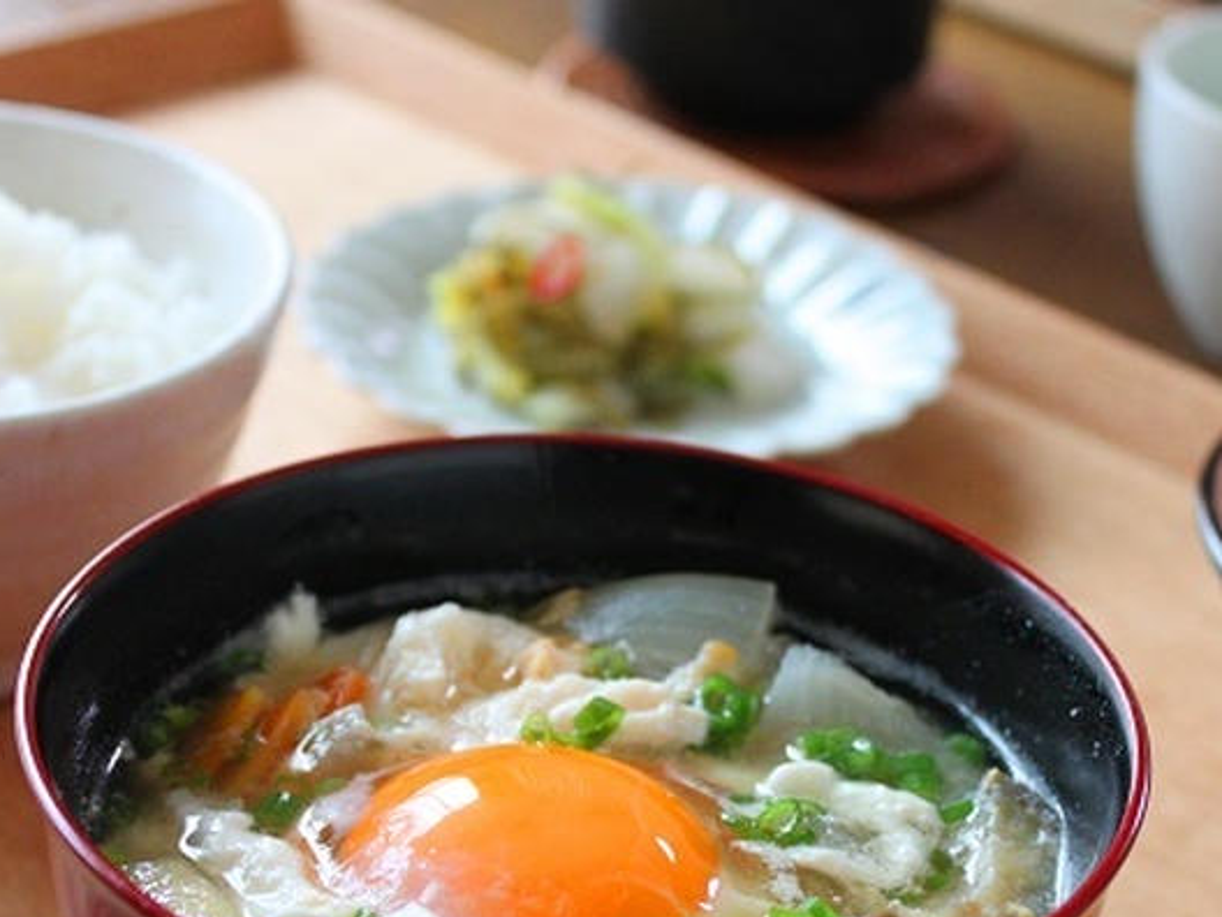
As far as I can tell, the white plate seen at 794,262 is 624 mm from the camera.
Seen from the camera, the round coaster seen at 850,156 lies at a depth of 749 mm.
Seen from the camera, the egg white seen at 489,707 lies at a depth of 427 mm.
In real life, the white plate seen at 794,262 is about 111 mm long.
